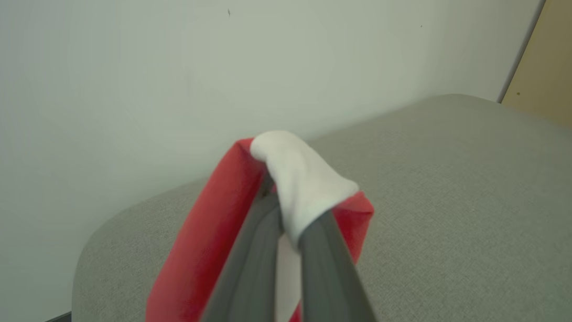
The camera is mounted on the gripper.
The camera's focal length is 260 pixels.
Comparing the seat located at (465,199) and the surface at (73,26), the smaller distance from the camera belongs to the surface at (73,26).
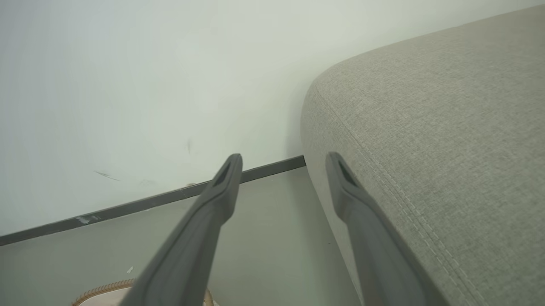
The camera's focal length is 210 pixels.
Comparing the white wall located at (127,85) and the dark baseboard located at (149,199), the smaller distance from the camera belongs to the white wall.
